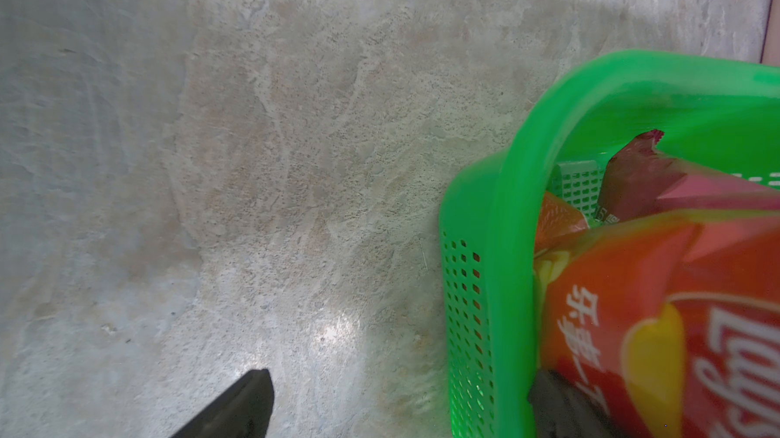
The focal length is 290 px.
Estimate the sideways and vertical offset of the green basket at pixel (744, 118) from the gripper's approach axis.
right: 19.5 cm, up: 5.9 cm

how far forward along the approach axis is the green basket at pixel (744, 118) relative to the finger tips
11.0 cm

